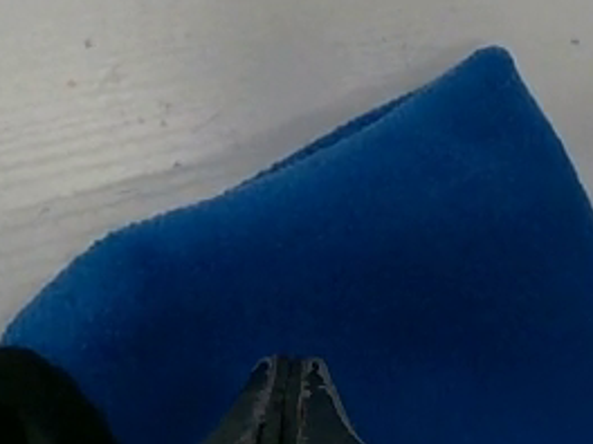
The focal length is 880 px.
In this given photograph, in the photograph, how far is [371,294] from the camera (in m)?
0.19

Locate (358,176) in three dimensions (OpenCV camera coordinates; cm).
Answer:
(1.4, -1.0, 19.0)

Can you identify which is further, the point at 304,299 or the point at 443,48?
the point at 443,48

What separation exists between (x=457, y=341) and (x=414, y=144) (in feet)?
0.15

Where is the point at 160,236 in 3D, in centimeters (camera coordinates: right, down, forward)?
(-2.6, 0.3, 17.2)

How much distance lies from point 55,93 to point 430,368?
4.09 inches

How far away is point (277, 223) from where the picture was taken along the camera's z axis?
18.1cm

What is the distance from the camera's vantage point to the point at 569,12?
24.5cm

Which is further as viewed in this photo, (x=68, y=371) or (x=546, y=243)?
(x=546, y=243)

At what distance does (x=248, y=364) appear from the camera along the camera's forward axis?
177 millimetres

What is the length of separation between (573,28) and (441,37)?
0.141 ft

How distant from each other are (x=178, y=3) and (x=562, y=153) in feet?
0.33

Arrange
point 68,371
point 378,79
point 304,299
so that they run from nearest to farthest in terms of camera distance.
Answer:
point 68,371, point 304,299, point 378,79

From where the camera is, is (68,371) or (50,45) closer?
(68,371)

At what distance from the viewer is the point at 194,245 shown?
0.17 meters

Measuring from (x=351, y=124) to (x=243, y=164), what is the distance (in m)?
0.03

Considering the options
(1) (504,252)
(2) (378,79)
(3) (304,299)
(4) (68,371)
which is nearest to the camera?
(4) (68,371)

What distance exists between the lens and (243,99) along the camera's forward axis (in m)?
0.21

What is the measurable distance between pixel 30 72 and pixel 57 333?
0.07m

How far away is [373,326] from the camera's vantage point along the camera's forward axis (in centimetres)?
18.8

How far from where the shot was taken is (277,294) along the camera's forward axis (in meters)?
0.18

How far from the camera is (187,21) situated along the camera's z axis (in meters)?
0.21

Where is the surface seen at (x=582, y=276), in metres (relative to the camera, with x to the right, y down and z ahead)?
(0.071, 0.014, 0.213)
